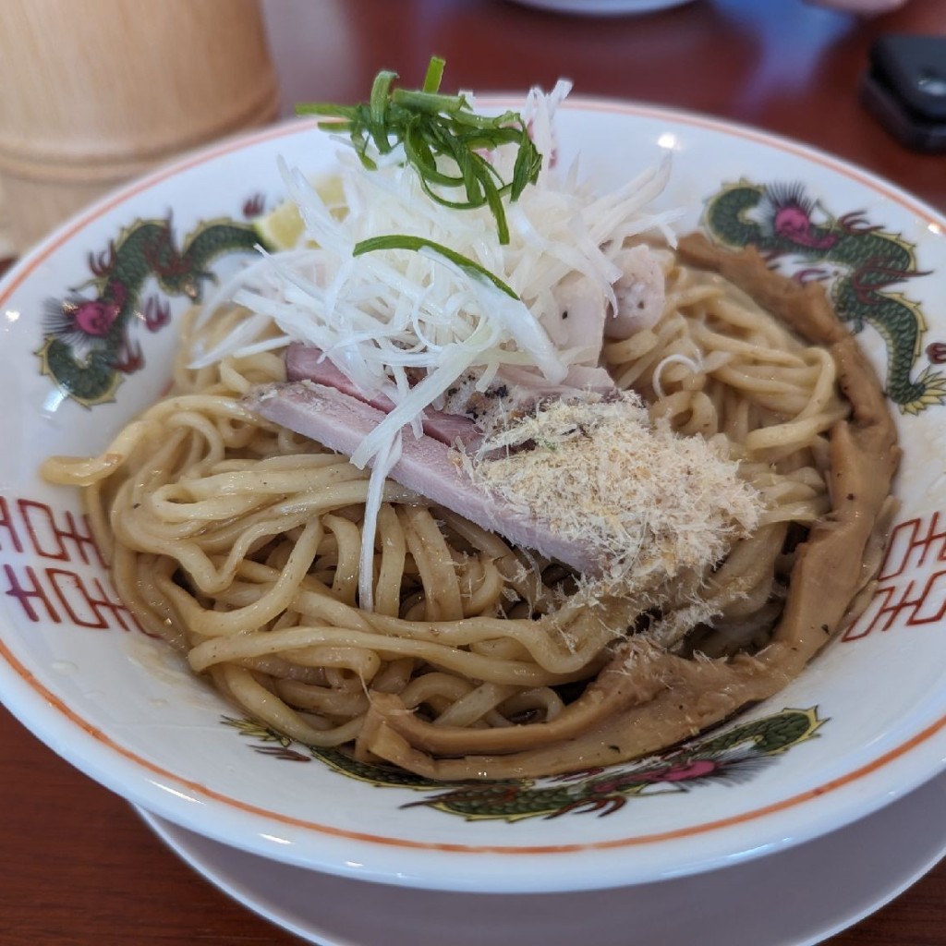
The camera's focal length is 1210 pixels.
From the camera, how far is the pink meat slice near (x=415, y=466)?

9.7 in

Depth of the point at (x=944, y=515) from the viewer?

9.5 in

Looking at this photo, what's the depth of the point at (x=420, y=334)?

9.7 in

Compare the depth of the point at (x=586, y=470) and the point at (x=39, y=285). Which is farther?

the point at (x=39, y=285)

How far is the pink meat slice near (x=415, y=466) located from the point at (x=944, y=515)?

4.2 in

